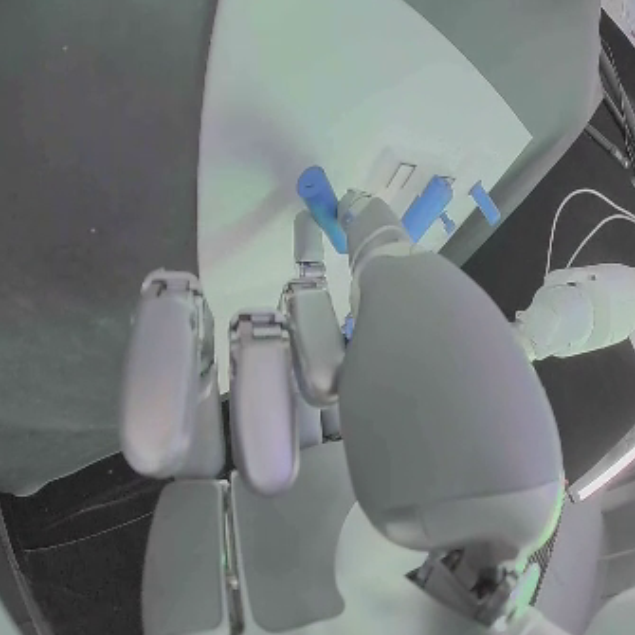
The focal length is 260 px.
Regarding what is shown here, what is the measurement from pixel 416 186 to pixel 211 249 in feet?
0.471

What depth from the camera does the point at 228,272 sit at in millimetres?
162

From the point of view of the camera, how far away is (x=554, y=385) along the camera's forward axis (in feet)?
2.460

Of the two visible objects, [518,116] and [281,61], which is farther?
[518,116]

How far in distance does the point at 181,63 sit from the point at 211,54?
0.011 m

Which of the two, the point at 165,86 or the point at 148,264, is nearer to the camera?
the point at 165,86

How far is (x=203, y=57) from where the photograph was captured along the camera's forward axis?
2.60 inches

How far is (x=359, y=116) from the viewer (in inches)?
4.48

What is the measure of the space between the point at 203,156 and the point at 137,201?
3.5 centimetres

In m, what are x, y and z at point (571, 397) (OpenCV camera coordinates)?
(1.020, 0.301, 0.702)

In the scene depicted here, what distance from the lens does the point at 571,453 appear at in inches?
27.42

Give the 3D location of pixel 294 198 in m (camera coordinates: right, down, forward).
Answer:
(-0.014, -0.054, 0.140)

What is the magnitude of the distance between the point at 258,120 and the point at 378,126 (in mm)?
69

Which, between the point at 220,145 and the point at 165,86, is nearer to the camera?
the point at 165,86

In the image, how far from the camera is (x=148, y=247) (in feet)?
0.383

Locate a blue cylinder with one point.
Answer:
(321, 188)

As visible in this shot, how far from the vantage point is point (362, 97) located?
105 millimetres

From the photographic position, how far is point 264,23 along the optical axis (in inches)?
2.48
